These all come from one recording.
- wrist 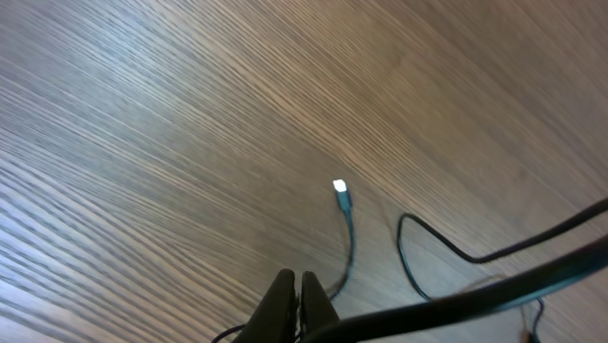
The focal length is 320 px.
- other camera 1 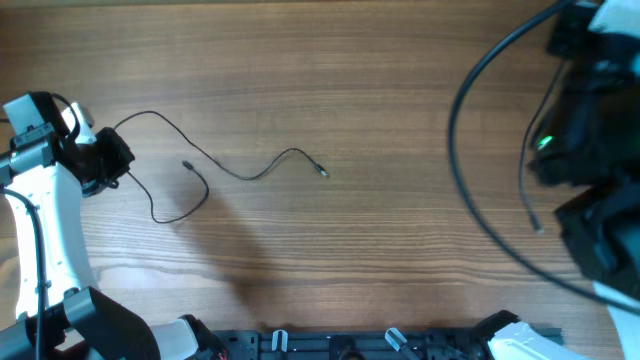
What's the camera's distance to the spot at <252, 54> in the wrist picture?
225 mm
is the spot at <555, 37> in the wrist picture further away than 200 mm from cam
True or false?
true
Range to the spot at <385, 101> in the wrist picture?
258 mm
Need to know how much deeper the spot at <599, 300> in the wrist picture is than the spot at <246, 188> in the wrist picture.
124 mm
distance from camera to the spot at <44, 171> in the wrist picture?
198 mm
